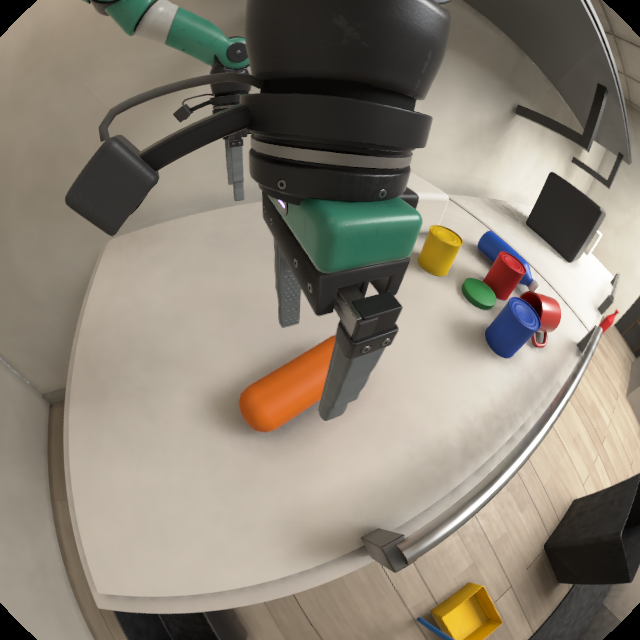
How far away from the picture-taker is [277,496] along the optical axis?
0.249 m

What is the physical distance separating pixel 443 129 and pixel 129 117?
3.791 ft

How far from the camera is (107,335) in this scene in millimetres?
357

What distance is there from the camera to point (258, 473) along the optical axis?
265 mm

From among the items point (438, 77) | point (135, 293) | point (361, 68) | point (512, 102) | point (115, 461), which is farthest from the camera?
point (512, 102)

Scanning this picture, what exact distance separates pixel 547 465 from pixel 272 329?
5.997ft

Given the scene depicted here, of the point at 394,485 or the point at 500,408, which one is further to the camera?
the point at 500,408

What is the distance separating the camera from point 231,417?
307 millimetres

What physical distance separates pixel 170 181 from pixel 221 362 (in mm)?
632

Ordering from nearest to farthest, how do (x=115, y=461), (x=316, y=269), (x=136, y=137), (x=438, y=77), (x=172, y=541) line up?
(x=316, y=269)
(x=172, y=541)
(x=115, y=461)
(x=136, y=137)
(x=438, y=77)

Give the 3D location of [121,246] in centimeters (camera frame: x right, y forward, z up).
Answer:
(-53.2, 52.6, 19.7)

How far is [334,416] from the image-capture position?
17.2 cm

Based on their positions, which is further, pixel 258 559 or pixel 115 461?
pixel 115 461

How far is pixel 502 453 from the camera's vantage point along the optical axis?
0.299 m

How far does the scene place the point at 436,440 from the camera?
1.006 ft

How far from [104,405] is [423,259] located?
2.215 ft

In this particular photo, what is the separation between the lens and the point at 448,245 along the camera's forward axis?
0.476 m

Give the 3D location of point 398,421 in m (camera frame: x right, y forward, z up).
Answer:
(0.108, 0.324, -0.139)

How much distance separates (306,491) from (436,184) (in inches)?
51.23

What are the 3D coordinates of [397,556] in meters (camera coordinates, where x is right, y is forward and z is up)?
(0.070, 0.155, -0.213)

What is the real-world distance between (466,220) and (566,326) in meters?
0.516

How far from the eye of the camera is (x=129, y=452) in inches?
9.75

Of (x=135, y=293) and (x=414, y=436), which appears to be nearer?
(x=414, y=436)
